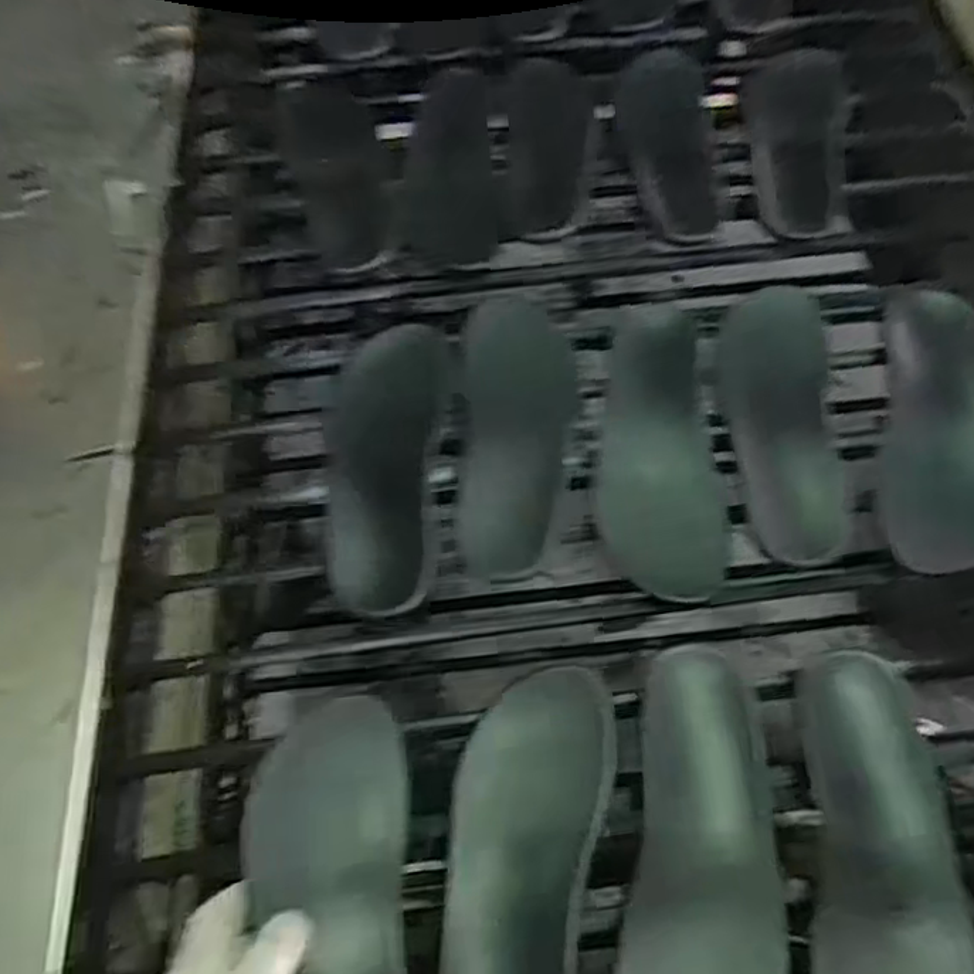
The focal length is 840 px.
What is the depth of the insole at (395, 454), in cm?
62.3
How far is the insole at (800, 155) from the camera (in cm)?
78.9
